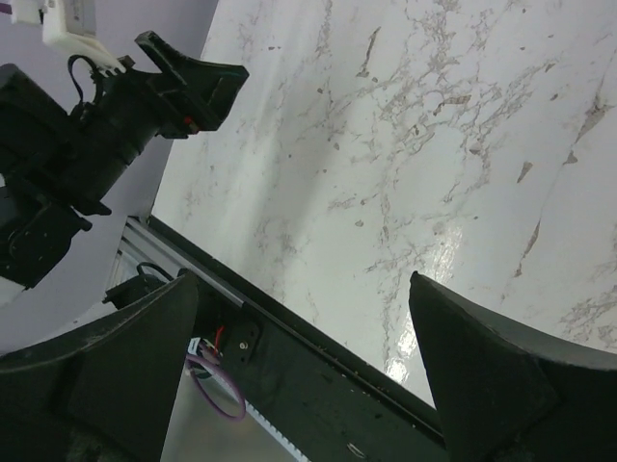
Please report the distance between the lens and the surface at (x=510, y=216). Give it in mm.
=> Around 350 millimetres.
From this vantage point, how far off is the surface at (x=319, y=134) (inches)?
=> Around 19.3 inches.
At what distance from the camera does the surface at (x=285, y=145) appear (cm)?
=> Around 52.2 centimetres.
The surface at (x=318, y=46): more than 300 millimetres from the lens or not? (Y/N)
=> Y.
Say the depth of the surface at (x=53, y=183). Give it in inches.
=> Around 12.5 inches.
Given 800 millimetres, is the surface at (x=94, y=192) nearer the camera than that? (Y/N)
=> Y.
